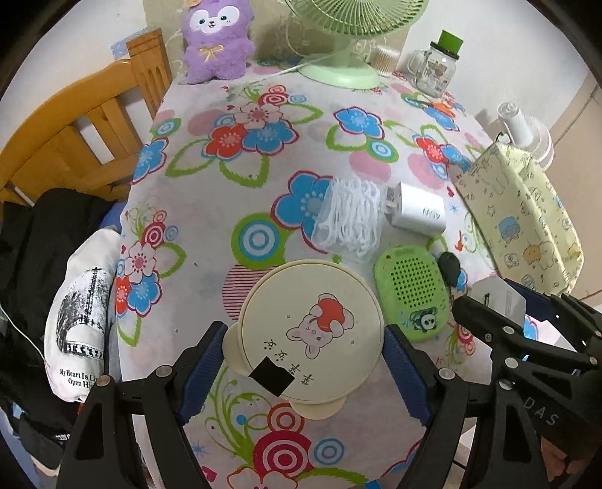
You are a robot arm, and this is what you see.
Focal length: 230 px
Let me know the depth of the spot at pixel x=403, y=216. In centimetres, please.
The depth is 20.9 cm.
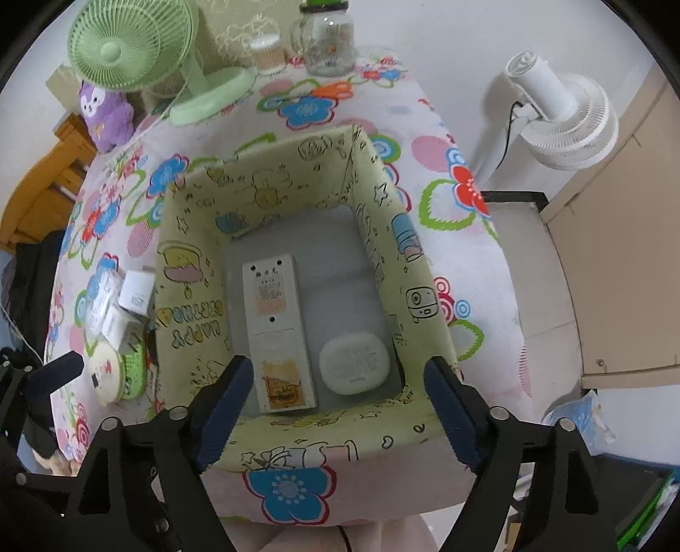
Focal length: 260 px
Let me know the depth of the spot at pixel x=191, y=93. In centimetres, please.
The depth is 31.6 cm.
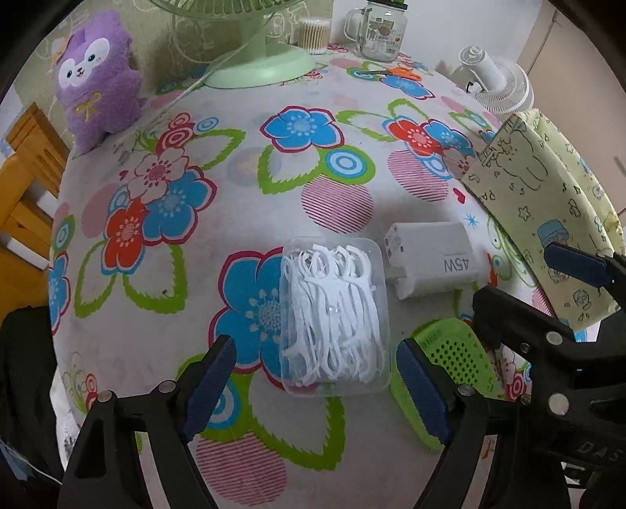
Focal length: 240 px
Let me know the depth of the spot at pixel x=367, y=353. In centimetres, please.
The depth is 11.9 cm.
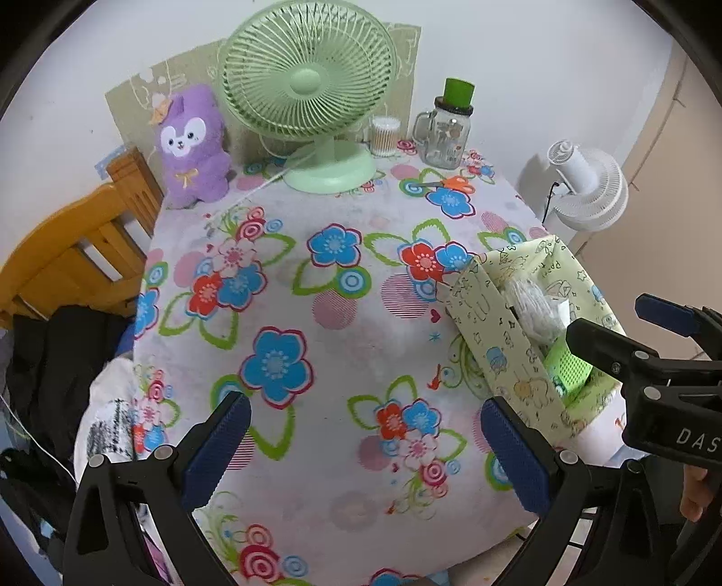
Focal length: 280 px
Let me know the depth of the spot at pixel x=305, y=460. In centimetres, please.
The depth is 25.0 cm.
